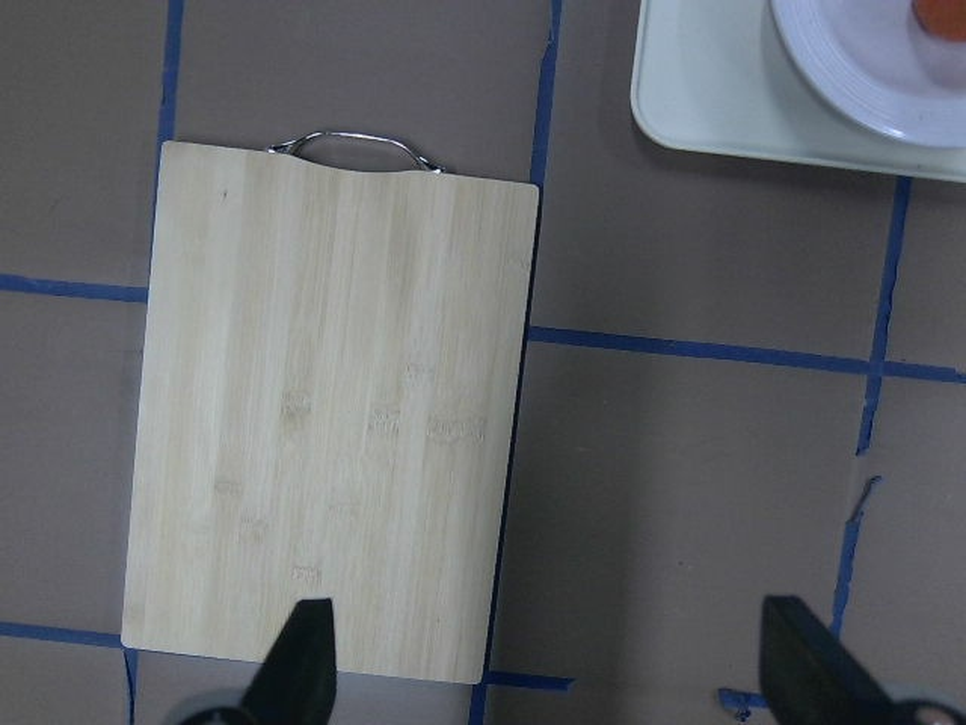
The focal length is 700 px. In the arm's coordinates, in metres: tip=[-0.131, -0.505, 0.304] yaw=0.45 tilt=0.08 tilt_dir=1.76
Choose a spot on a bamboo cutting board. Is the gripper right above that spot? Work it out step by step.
Bamboo cutting board: pixel (334, 339)
Where the gripper would land: (500, 438)
Error right in the picture ≈ -0.106 m
Error up in the picture ≈ 0.067 m
Picture right, in the arm's axes = (cos(yaw), sin(yaw)) = (cos(0.45), sin(0.45)) = (0.900, 0.435)
Picture up, in the arm's axes = (-sin(yaw), cos(yaw)) = (-0.435, 0.900)
Move = error right × picture right + error up × picture up = -0.106 × (0.900, 0.435) + 0.067 × (-0.435, 0.900) = (-0.125, 0.014) m
Goal = tip + move = (-0.131, -0.505) + (-0.125, 0.014) = (-0.256, -0.491) m
Distance to move = √((-0.125)² + 0.014²) = 0.126 m
Lined up (within 0.02 m)? 0.126 ≥ 0.02, so no
